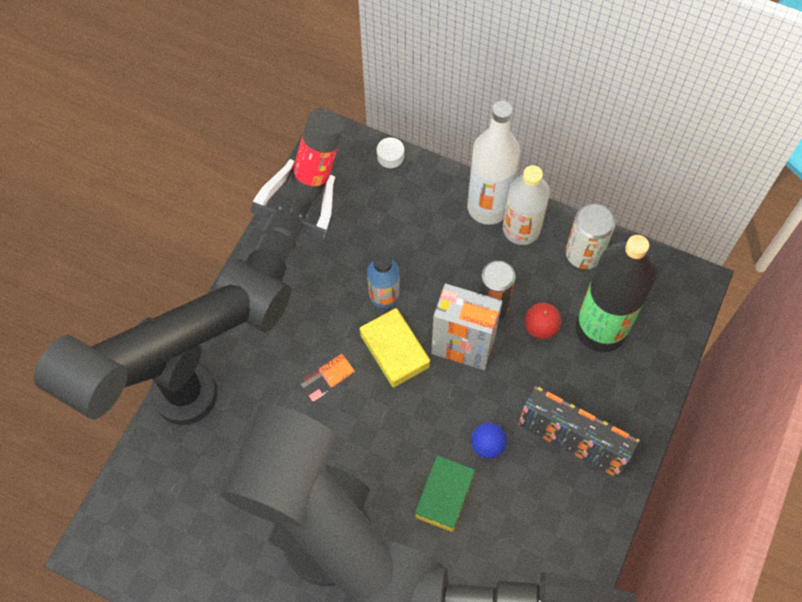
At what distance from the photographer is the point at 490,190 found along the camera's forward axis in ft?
5.739

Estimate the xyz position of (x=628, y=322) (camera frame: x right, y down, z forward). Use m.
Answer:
(0.360, 0.034, 1.650)

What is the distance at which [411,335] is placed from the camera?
1.730m

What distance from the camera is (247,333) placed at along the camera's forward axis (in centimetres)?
177.4

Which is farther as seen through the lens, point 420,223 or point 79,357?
point 420,223

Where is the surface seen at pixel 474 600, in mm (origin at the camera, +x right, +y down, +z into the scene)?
(91, 374, 1302)

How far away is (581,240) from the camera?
5.681ft

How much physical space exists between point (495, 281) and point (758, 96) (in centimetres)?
53.5

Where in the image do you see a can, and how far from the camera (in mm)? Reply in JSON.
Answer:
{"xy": [498, 284], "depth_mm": 1660}

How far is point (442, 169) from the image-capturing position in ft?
6.243

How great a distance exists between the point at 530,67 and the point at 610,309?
546 millimetres

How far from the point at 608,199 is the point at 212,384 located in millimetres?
944

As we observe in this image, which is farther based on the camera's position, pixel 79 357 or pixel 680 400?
pixel 680 400

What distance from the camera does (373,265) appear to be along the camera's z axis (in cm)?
168.7

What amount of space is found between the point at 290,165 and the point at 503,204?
37.3cm

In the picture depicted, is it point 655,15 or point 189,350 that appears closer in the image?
point 189,350

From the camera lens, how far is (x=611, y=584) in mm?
1600

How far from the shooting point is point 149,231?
9.373ft
